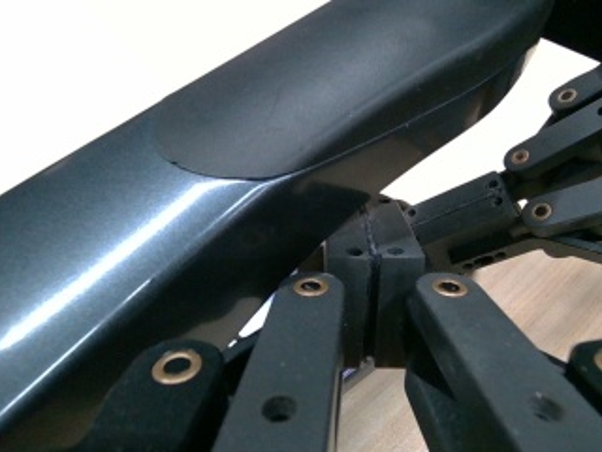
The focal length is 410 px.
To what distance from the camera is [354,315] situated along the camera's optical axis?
0.08 metres

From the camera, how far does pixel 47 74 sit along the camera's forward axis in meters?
0.27

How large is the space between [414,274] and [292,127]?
3.7cm

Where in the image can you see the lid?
(213,161)

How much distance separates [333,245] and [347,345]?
0.068ft

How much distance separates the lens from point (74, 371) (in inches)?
2.37

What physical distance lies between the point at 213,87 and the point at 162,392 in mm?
55

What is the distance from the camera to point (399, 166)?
84 mm

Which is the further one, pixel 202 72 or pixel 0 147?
pixel 202 72

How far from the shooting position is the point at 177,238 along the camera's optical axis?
0.08m

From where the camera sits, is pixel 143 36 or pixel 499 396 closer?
pixel 499 396

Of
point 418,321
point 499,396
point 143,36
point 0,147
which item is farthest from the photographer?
point 143,36

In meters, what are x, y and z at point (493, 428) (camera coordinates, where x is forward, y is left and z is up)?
(0.047, -0.023, -0.024)

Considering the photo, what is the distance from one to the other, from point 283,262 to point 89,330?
0.03m

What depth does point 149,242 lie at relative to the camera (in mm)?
76

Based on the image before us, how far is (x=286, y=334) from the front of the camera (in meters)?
0.06

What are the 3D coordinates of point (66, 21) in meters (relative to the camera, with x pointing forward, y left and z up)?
(0.317, 0.175, 0.153)

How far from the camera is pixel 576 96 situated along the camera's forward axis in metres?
0.12
